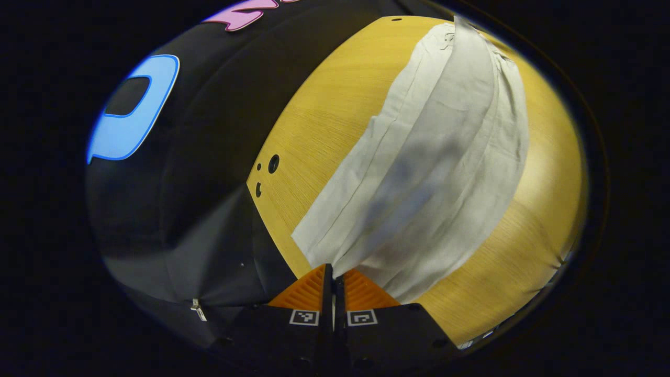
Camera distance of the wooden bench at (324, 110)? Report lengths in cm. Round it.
33
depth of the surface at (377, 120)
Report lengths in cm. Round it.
22
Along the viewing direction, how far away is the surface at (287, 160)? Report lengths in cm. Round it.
38
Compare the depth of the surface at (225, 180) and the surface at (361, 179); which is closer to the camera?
surface at (361, 179)
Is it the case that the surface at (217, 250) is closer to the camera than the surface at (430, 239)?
nope
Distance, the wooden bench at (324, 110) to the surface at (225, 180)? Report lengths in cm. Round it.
42
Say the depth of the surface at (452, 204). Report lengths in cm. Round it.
14
